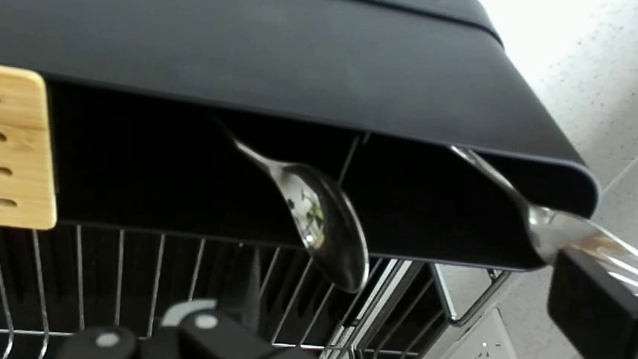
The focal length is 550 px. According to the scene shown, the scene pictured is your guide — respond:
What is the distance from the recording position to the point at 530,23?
0.376 meters

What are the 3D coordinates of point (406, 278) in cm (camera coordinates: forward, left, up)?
(40.0, -6.4, -7.3)

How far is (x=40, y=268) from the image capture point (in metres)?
0.348

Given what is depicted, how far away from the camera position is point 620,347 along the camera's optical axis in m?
0.128

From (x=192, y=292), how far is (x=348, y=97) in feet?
0.828

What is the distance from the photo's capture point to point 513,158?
201 mm

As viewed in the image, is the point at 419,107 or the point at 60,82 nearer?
the point at 60,82

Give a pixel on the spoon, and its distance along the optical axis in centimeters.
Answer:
[328,229], 19.0 centimeters

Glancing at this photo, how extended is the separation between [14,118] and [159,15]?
6.1 centimetres

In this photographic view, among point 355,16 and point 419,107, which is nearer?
point 419,107

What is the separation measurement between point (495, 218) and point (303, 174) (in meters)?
0.088

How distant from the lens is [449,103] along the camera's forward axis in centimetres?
19.8

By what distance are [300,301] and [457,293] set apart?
13.3 cm

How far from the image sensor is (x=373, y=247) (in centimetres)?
21.2

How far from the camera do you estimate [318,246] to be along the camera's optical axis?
7.66 inches

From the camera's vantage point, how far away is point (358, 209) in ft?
0.690

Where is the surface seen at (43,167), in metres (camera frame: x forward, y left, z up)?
(0.165, 0.084, 0.003)

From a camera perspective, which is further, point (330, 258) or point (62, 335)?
point (62, 335)
